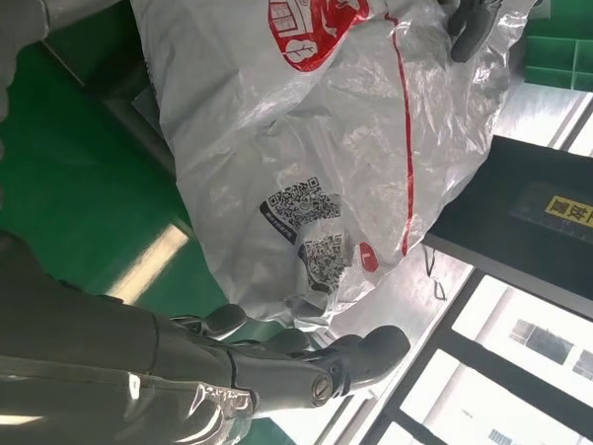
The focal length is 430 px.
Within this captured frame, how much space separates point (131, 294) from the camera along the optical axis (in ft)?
0.848

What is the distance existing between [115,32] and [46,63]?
3.3 centimetres

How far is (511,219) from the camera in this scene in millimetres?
350

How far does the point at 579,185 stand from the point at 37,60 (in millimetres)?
379

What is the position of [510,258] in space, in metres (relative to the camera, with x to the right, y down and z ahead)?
(0.170, 0.028, 0.337)

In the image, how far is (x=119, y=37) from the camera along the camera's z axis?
0.629 ft

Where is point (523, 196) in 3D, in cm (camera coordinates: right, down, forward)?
(18.9, -2.1, 35.5)

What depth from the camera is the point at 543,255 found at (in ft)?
1.077

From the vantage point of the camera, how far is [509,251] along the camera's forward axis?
13.35 inches

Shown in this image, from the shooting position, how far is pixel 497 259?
1.114 ft

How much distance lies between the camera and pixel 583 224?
327 mm

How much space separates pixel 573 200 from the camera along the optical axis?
0.339m

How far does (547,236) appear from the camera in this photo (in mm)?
333

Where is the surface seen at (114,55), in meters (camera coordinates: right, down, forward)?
(-0.082, -0.075, 0.192)
